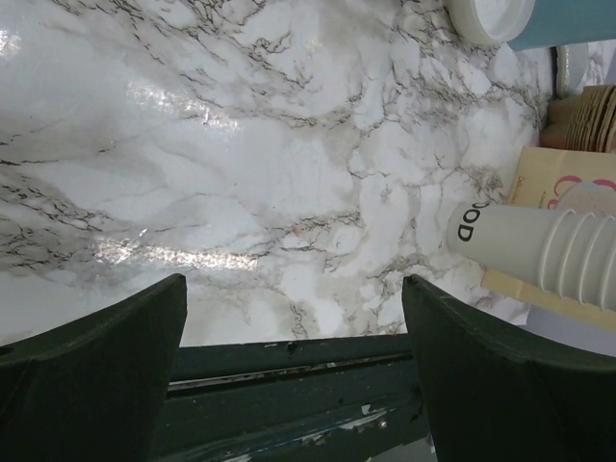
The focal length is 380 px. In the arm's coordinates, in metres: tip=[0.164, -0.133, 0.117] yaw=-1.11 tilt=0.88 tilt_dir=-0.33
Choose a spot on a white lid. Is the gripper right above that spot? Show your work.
White lid: pixel (484, 21)
Where the gripper would land: (182, 226)
Offset right in the image ≈ 0.290 m
Offset up in the image ≈ 0.148 m
Image right, in the arm's axes = (cos(yaw), sin(yaw)) = (cos(-1.11), sin(-1.11)) = (0.445, -0.896)
Image up, in the arm's axes = (-sin(yaw), cos(yaw)) = (0.896, 0.445)
Move = offset right × image right + offset up × image up = 0.290 × (0.445, -0.896) + 0.148 × (0.896, 0.445) = (0.262, -0.194) m
Target = tip + move = (0.164, -0.133) + (0.262, -0.194) = (0.426, -0.327) m
Distance to move = √(0.262² + (-0.194)²) = 0.326 m
Lined up (within 0.02 m)? 0.326 ≥ 0.02, so no
